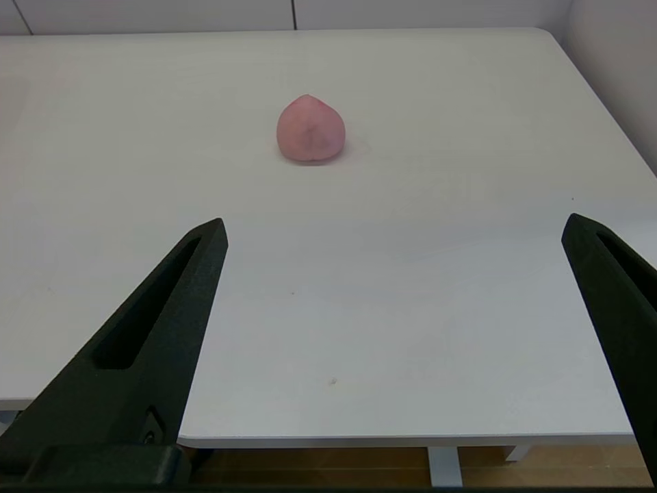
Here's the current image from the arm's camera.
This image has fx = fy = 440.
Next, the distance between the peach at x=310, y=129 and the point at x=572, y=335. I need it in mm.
about 267 mm

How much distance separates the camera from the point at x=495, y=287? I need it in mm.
about 300 mm

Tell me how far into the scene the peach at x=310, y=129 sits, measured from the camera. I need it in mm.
about 398 mm

